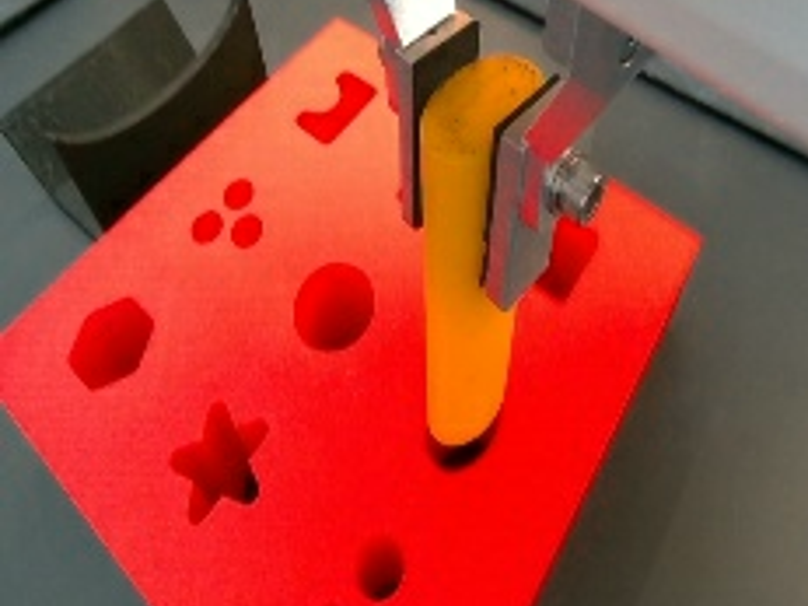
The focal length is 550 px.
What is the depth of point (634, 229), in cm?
25.2
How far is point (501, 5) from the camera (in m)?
0.410
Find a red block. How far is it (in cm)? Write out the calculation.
Position in the image: (243, 436)
Edge pixels: (79, 264), (558, 547)
Apparent size = √((558 - 79)² + (547 - 264)²) = 556 px
Real size ≈ 23.0 cm
Depth = focal length · real size / apparent size = 550 · 23.0 / 556 = 22.8 cm
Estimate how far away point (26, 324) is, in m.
0.238
